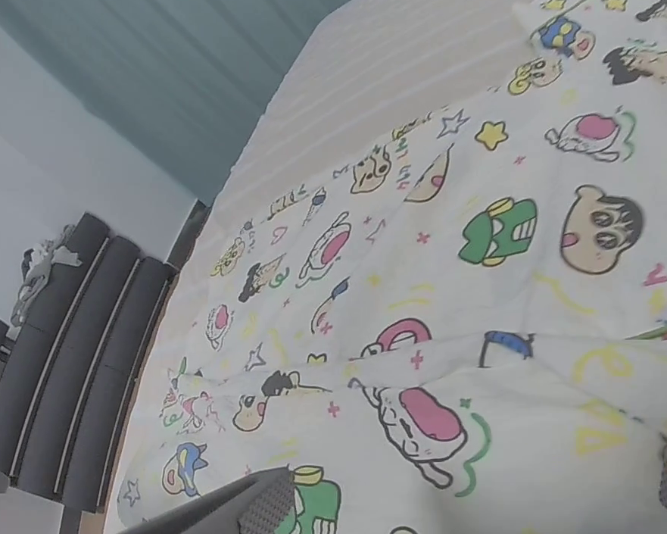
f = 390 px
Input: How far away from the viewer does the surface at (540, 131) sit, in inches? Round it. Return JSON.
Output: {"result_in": 9}
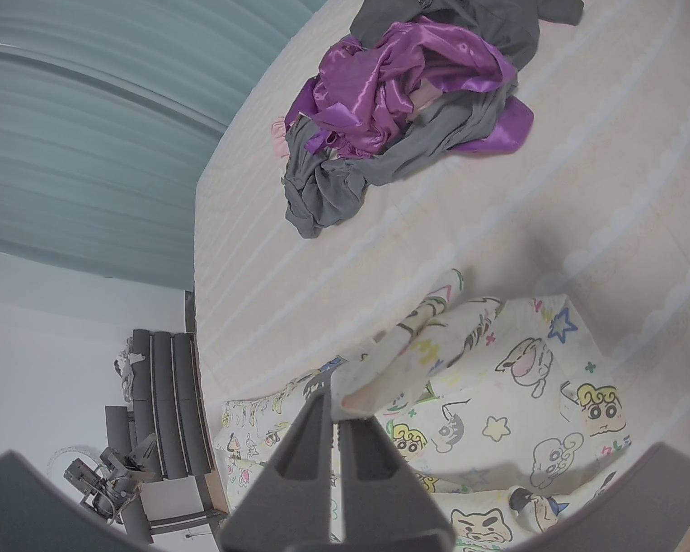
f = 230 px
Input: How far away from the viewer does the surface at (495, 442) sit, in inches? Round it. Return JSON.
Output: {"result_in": 6}
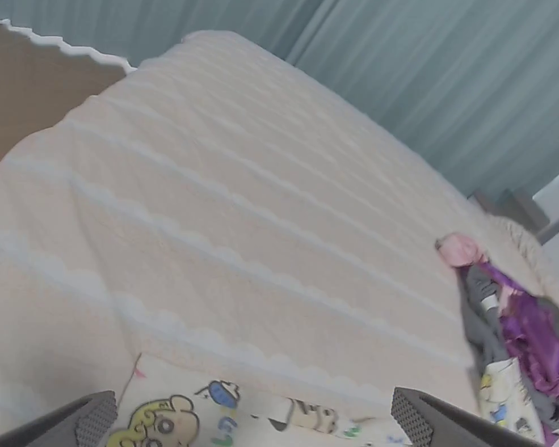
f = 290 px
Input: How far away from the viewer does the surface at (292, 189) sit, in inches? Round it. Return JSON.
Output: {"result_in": 14}
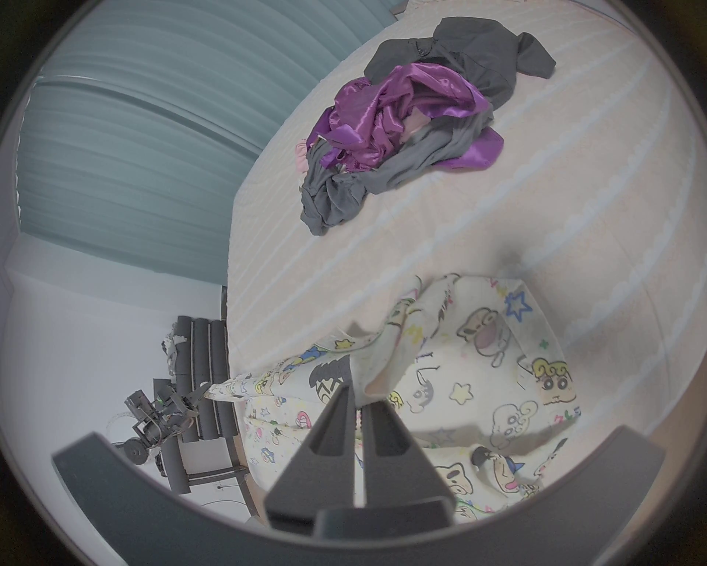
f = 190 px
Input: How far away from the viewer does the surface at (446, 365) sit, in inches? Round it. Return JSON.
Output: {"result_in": 7}
